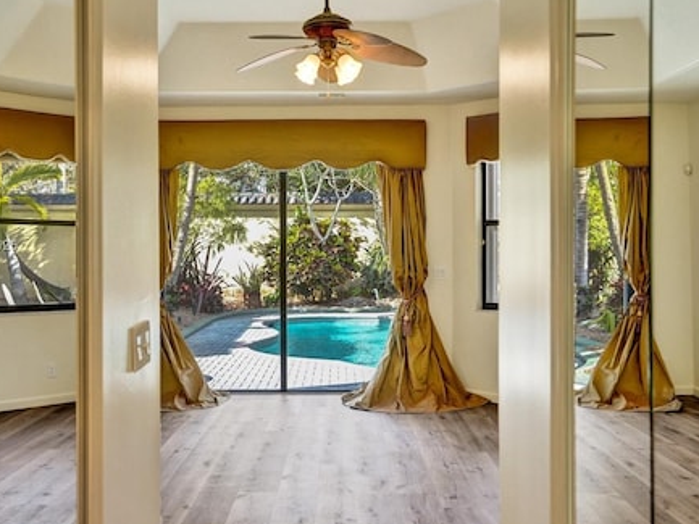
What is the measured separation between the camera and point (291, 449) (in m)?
4.03

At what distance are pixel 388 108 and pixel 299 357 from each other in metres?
2.39

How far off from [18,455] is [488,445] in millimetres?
3525

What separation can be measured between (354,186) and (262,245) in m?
1.01

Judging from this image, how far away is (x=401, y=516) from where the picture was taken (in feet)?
9.77

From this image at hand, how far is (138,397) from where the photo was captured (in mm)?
1507

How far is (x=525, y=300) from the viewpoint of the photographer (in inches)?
58.8

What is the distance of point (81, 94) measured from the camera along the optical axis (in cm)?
121

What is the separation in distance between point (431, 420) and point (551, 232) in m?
3.65

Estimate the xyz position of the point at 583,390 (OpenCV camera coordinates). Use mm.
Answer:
(472, 260, 1241)

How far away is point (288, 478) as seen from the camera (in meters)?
3.51

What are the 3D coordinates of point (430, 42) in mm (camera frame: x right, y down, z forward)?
(610, -1669, 4554)

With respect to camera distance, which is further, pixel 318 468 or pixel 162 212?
pixel 162 212

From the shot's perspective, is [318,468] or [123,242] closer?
[123,242]

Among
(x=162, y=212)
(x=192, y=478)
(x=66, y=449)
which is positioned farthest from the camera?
(x=162, y=212)

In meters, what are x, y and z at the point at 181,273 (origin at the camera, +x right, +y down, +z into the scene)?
(-1.54, 0.10, 5.46)

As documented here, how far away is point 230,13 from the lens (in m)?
4.24

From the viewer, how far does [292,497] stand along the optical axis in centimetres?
322

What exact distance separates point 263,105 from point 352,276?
1732mm

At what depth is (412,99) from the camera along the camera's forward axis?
5.08 m

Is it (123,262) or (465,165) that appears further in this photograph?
(465,165)

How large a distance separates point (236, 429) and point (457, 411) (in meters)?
1.77

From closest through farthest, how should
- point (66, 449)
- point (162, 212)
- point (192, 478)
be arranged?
point (66, 449), point (192, 478), point (162, 212)
